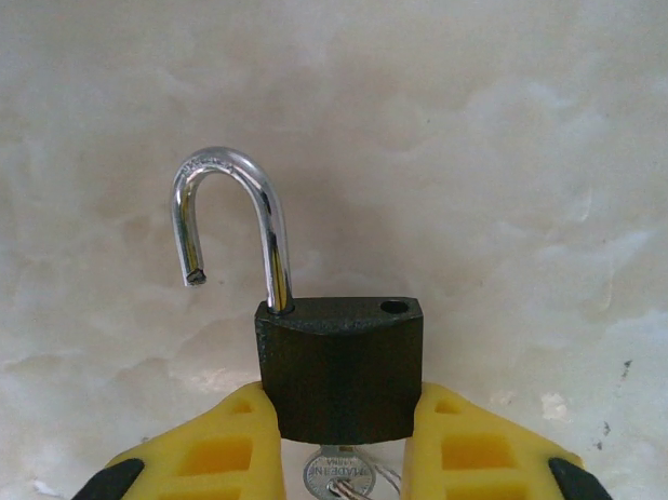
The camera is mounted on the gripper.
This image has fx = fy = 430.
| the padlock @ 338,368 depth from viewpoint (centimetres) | 8.1 |
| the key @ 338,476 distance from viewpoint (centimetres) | 10.2 |
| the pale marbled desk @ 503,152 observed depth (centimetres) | 8.9 |
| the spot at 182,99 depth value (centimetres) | 10.1 |
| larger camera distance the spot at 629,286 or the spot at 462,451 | spot at 629,286 |
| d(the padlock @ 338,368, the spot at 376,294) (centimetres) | 2.6 |
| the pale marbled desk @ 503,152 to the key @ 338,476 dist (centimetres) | 8.4 |
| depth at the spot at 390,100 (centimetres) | 9.2 |
